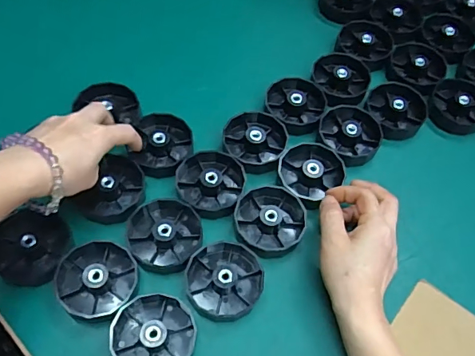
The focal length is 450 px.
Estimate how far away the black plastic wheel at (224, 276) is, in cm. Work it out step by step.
Opposite edges: (224, 242), (224, 321)
True span: about 7.0 cm
Span in pixels = 321 - 242 = 79 px
Depth = focal length * true span / span in pixels = 450 * 7.0 / 79 = 39.9 cm
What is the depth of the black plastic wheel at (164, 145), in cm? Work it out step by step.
Opposite edges: (128, 153), (192, 153)
True span: about 6.6 cm
Span in pixels = 192 - 128 = 64 px
Depth = focal length * true span / span in pixels = 450 * 6.6 / 64 = 46.4 cm
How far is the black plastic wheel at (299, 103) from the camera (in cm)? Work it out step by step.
Opposite edges: (264, 105), (326, 105)
True span: about 6.9 cm
Span in pixels = 326 - 264 = 62 px
Depth = focal length * true span / span in pixels = 450 * 6.9 / 62 = 50.1 cm
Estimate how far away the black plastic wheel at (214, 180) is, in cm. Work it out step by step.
Opposite edges: (175, 183), (245, 183)
True span: about 6.8 cm
Span in pixels = 245 - 175 = 70 px
Depth = focal length * true span / span in pixels = 450 * 6.8 / 70 = 43.7 cm
